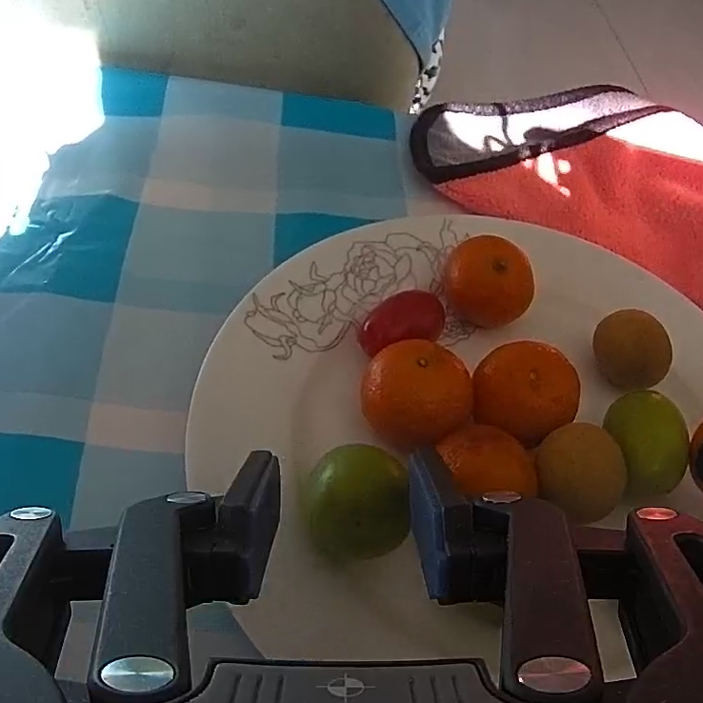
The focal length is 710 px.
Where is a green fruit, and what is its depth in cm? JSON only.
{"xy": [357, 500], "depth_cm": 17.5}
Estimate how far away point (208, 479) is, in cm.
18.5
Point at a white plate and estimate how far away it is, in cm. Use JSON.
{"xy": [233, 391], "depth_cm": 20.7}
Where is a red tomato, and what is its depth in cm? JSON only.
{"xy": [400, 317], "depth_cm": 22.5}
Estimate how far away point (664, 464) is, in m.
0.194
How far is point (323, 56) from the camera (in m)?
0.335
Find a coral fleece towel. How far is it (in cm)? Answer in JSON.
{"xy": [681, 229], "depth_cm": 28.7}
